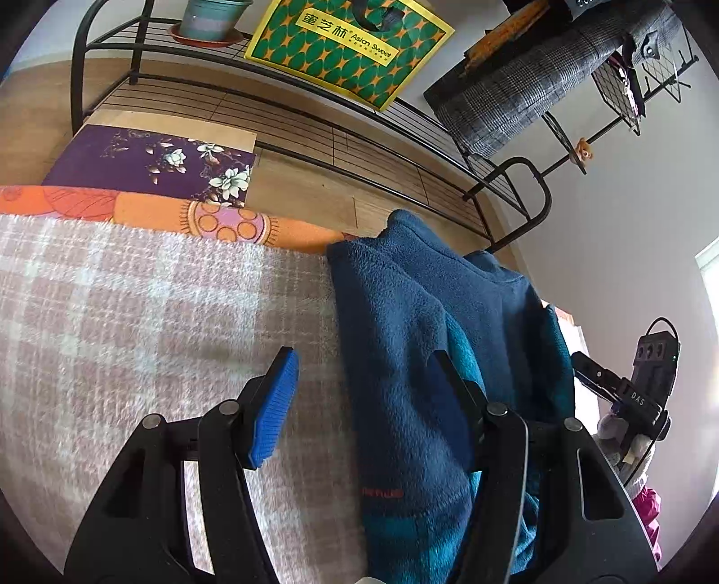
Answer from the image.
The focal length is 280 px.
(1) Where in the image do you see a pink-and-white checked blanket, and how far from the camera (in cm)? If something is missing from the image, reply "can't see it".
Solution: <135, 324>, 9.7 cm
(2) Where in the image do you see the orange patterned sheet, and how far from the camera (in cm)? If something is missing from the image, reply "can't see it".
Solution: <188, 216>, 13.4 cm
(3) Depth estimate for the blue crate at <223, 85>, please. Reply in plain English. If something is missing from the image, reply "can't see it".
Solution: can't see it
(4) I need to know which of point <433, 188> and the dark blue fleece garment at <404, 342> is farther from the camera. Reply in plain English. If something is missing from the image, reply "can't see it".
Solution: Point <433, 188> is the farther one.
